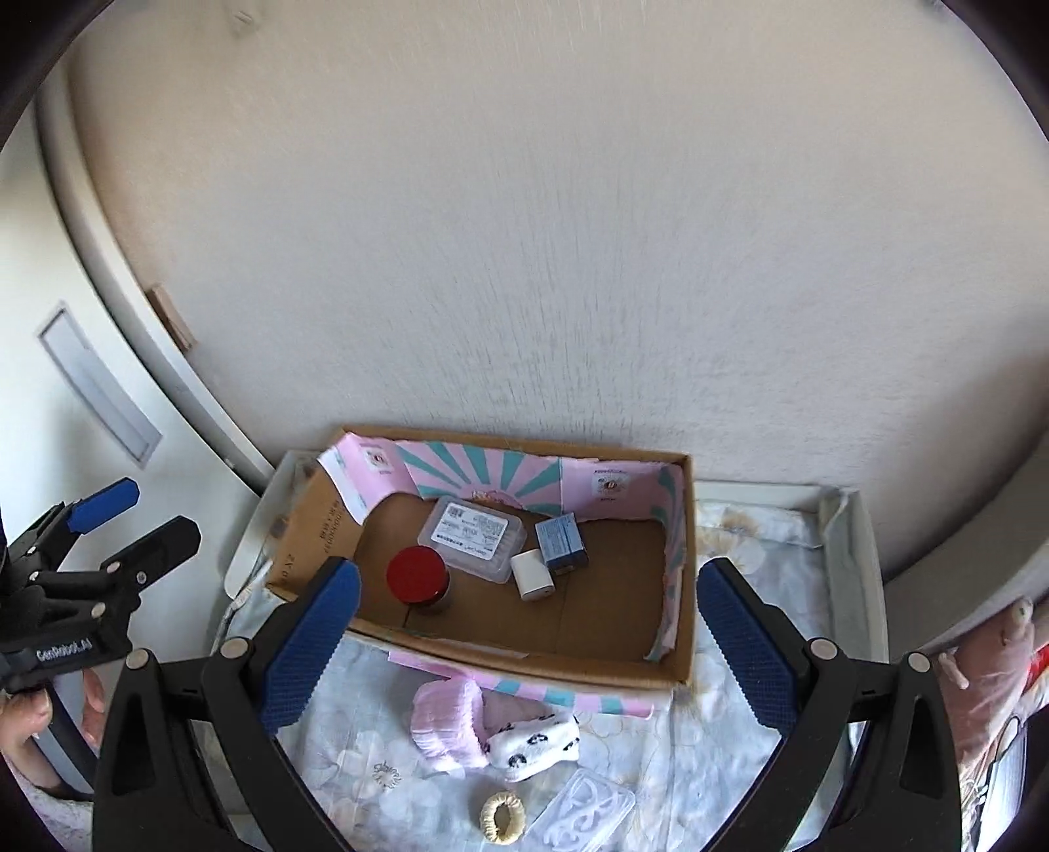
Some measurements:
- In a coordinate system for this image where y increases upward, would the white spotted sock located at (534, 744) get a lower y value than the red-lidded jar?
- Yes
- Swinging the camera left or right: which one points it more away from the flowered cloth located at (734, 734)?
- Left
